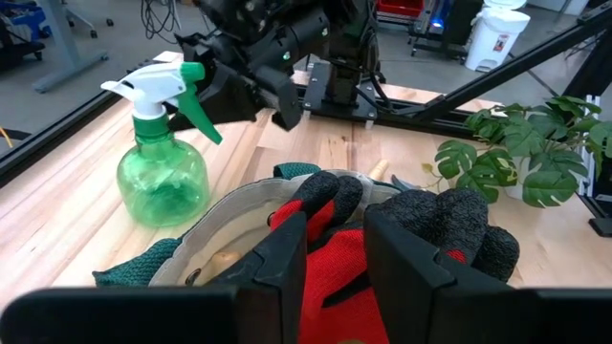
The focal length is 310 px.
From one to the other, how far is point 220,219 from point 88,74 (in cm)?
287.0

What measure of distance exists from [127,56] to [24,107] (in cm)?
100.3

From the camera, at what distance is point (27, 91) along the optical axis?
2.085 meters

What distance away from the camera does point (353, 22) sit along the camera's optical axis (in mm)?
414

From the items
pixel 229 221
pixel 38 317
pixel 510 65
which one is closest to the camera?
pixel 38 317

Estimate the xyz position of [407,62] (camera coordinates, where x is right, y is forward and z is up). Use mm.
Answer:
(1045, 3250, 1185)

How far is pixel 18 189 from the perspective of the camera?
0.338m

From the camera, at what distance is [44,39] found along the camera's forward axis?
8.876ft

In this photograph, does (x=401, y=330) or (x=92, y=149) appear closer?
(x=401, y=330)

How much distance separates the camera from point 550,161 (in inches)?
13.99

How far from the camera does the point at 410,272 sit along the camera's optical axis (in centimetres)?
6.6

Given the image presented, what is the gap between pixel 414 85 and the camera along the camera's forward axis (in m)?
2.796

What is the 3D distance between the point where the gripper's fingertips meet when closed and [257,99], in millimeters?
220

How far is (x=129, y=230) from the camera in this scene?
0.314 metres

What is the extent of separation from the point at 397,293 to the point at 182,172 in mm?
272

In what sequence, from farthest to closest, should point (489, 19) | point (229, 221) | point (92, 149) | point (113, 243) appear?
point (489, 19) → point (92, 149) → point (113, 243) → point (229, 221)

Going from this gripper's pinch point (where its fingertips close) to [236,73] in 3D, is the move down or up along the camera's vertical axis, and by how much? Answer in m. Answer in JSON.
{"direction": "up", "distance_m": 0.112}

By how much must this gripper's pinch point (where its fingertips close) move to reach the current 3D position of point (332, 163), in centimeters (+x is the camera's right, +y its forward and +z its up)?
(2.3, 32.6, 3.5)

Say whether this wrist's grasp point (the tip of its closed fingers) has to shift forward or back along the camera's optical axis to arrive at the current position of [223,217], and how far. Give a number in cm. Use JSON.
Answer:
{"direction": "forward", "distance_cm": 6.0}

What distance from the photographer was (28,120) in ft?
6.029

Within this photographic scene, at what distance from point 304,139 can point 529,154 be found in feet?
0.958

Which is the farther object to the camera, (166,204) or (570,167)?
(570,167)

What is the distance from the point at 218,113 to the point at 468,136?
16.53 inches

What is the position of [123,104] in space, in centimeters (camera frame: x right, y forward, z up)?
(-29.7, 49.4, 11.3)

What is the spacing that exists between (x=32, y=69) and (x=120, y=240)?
2908 mm

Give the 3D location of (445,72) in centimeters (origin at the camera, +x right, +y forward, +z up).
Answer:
(140.5, 316.8, 105.9)

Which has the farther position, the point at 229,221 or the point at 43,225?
the point at 43,225
